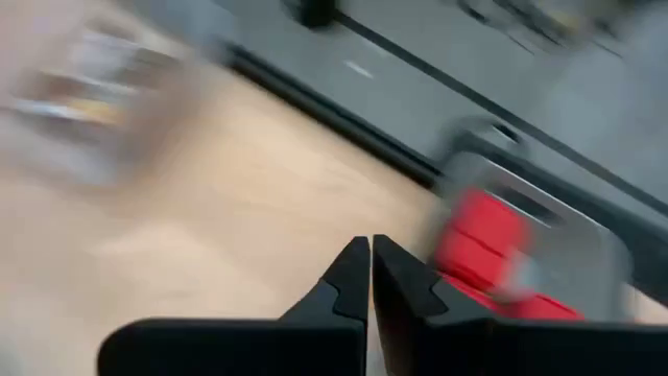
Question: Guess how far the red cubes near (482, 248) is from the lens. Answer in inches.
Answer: The red cubes near (482, 248) appears at a camera distance of 9.0 in.

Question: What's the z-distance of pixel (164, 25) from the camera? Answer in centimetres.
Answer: The distance between the lens and pixel (164, 25) is 32.7 cm.

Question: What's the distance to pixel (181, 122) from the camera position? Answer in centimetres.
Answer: In this image, the depth of pixel (181, 122) is roughly 31.1 cm.

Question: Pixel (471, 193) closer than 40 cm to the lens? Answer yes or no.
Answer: Yes

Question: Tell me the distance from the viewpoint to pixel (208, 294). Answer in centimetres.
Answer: Along the camera's viewing axis, pixel (208, 294) is 26.1 cm out.

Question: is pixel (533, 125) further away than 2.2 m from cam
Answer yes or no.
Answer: No

